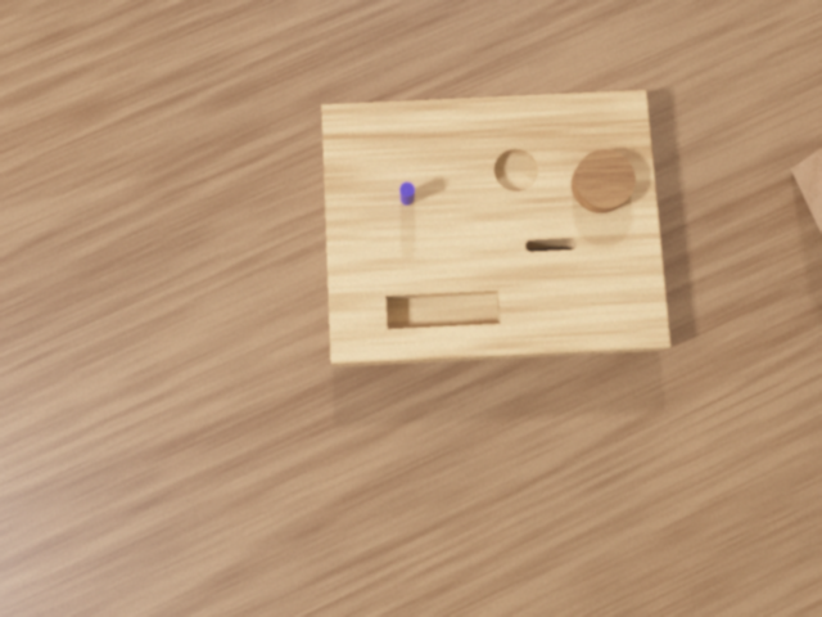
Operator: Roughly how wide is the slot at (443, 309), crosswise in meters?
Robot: 0.011
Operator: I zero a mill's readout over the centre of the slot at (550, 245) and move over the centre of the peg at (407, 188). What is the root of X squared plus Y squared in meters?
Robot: 0.051
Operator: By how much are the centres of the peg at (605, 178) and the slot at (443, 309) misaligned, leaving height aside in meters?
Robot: 0.069
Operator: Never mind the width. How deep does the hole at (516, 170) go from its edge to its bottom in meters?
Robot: 0.005
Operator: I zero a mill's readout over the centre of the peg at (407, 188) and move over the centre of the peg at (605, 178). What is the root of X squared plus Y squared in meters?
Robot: 0.066
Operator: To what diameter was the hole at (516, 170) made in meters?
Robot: 0.015
